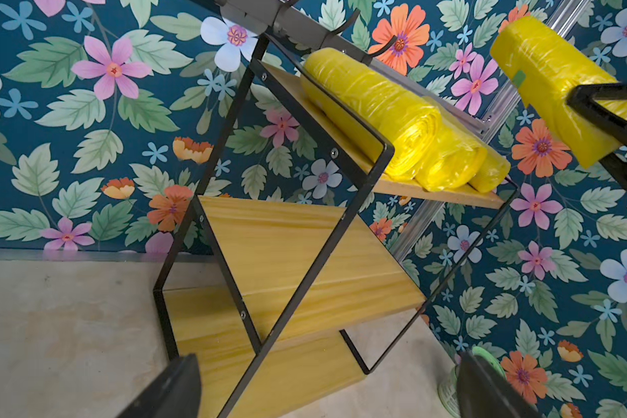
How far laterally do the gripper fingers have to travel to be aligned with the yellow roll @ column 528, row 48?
right: 6.4 in

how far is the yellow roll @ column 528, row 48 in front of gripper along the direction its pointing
9.4 in

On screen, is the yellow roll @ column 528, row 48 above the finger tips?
yes

